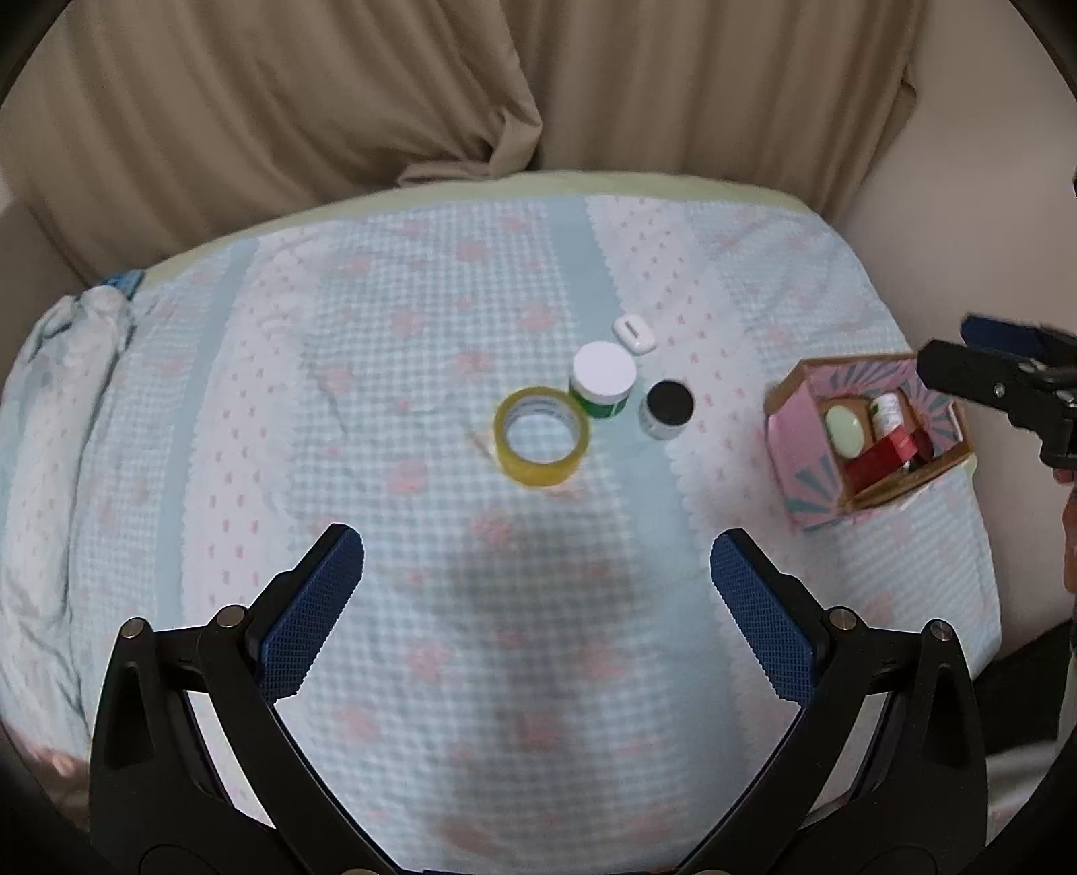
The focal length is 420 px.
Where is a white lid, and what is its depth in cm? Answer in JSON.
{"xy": [602, 379], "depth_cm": 45.2}
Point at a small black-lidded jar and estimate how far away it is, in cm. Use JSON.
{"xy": [666, 408], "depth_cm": 45.2}
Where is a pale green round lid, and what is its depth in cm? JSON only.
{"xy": [844, 429], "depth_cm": 42.3}
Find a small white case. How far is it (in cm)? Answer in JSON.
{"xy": [634, 332], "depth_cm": 53.4}
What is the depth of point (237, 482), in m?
0.421
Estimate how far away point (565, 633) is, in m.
0.367
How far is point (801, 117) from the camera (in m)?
0.619
